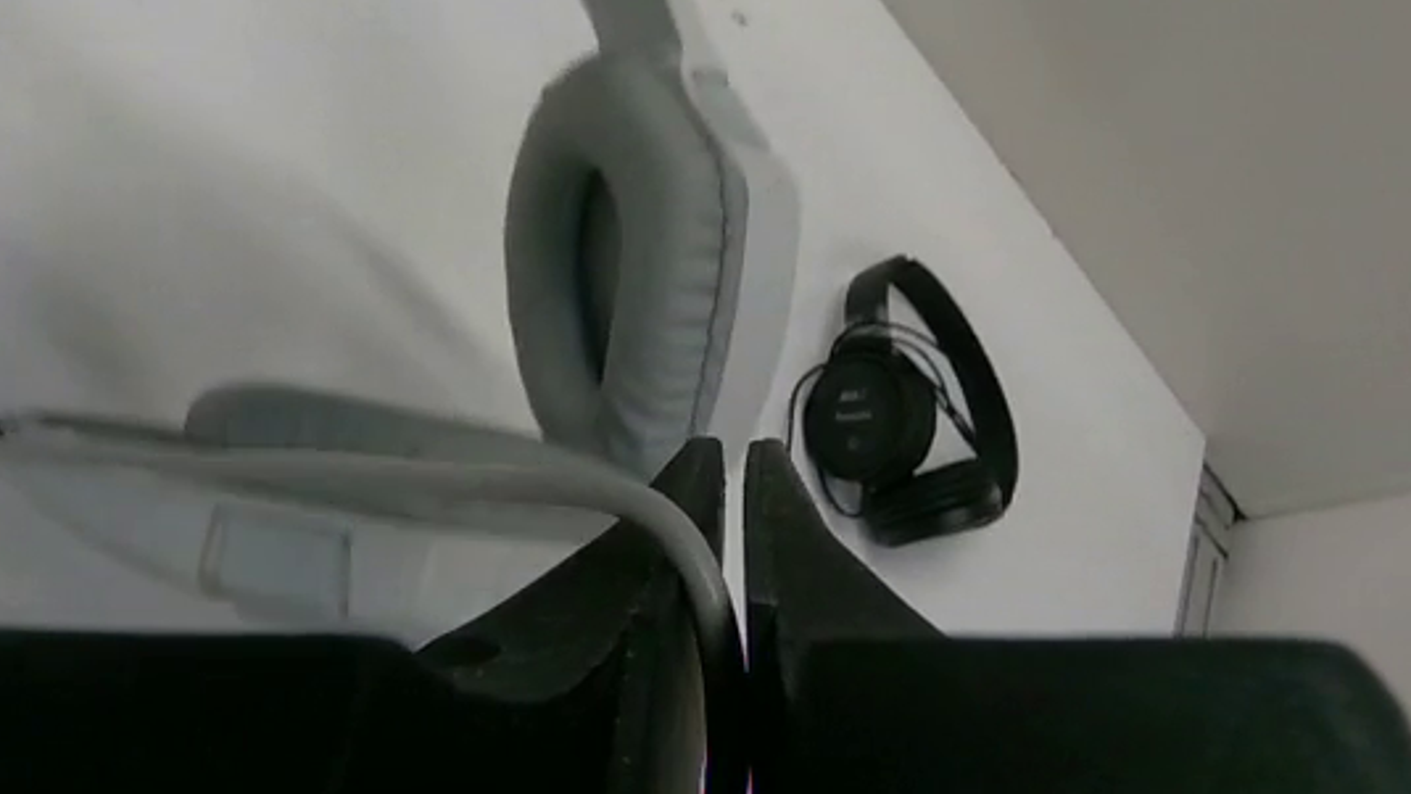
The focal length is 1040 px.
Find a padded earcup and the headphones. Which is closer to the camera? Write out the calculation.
Padded earcup: pixel (629, 196), depth ≈ 25.1 cm
Headphones: pixel (874, 399), depth ≈ 52.6 cm
Comparison: 25.1 < 52.6
Closer: padded earcup
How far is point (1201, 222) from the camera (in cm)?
74.3
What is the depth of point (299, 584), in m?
0.217
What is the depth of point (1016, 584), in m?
0.637
